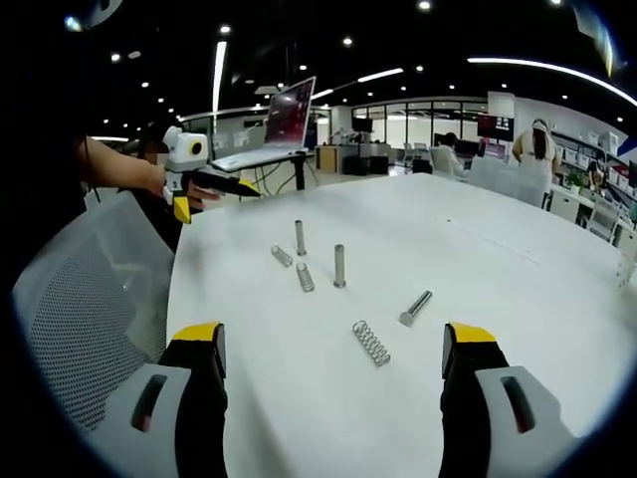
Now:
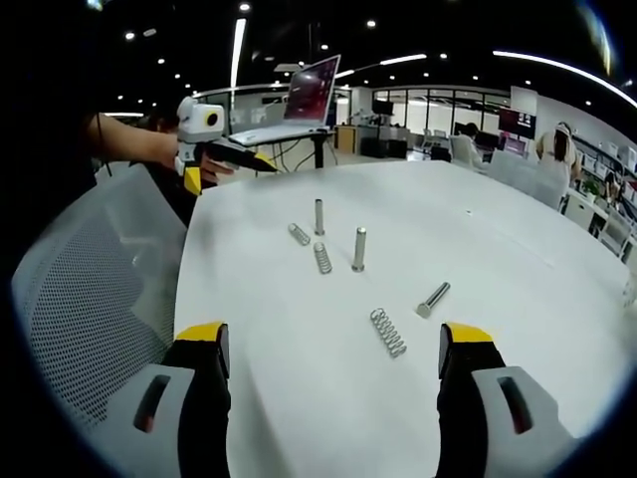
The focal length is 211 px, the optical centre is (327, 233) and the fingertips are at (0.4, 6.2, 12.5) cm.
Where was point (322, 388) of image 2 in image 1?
[312, 399]
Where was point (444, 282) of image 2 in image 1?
[426, 290]
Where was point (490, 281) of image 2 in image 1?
[472, 285]
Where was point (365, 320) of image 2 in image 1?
[348, 332]
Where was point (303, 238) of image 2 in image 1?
[285, 259]
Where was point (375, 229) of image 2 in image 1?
[355, 246]
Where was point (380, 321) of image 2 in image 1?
[363, 333]
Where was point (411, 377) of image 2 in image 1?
[398, 385]
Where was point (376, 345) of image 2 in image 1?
[361, 355]
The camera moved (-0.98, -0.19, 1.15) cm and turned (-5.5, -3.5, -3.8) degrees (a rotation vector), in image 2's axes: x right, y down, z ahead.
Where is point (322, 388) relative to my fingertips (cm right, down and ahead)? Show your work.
In image 1: (312, 399)
Lens distortion: too large to triangulate
Estimated depth ≈ 13.5 cm
Right of the camera ≈ -0.4 cm
Down from the camera ≈ 12.4 cm
Offset = (right, down, depth) - fingertips = (-0.4, 12.4, 13.5) - (0.4, 6.2, 12.5) = (-0.8, 6.2, 1.0) cm
Between the fingers? no
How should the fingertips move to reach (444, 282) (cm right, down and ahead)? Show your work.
In image 1: (426, 290)
Lens distortion: too large to triangulate
Estimated depth ≈ 22.9 cm
Right of the camera ≈ 14.6 cm
Down from the camera ≈ 6.0 cm
Offset = (right, down, depth) - fingertips = (14.6, 6.0, 22.9) - (0.4, 6.2, 12.5) = (14.2, -0.2, 10.4) cm
Between the fingers? no
